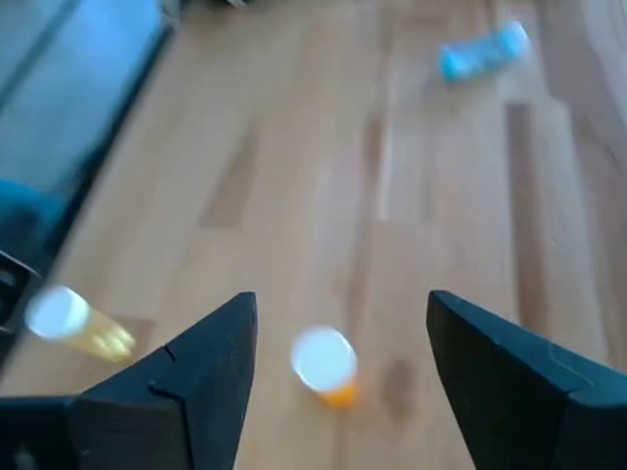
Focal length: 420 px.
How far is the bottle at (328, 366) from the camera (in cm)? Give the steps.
Physical span ≈ 2.8 cm
Opposite edges: (291, 366), (357, 366)
Span in the image = 357 - 291 = 66 px
Distance = focal length · physical span / span in the image = 420 · 2.8 / 66 = 17.8 cm
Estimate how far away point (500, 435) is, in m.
0.074
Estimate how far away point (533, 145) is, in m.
0.296
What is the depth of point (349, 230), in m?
0.284
